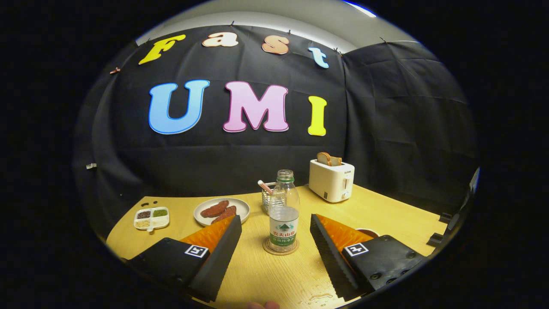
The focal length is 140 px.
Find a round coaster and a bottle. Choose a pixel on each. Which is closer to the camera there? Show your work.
Round coaster: at (266, 241), depth ≈ 29.6 cm
Bottle: at (285, 196), depth ≈ 24.6 cm
Compare the depths: 24.6 < 29.6
Closer to the camera: bottle
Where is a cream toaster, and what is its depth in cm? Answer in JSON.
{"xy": [330, 178], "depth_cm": 51.1}
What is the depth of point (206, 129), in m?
0.564
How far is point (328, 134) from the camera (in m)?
0.922
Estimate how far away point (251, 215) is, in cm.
41.0
